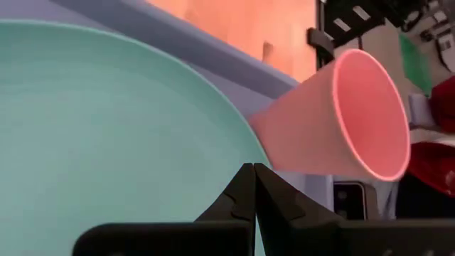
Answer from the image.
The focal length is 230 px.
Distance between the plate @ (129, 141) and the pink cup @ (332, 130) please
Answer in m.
0.127 metres

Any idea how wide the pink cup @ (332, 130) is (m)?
0.097 metres

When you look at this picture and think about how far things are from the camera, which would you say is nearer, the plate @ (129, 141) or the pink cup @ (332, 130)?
the pink cup

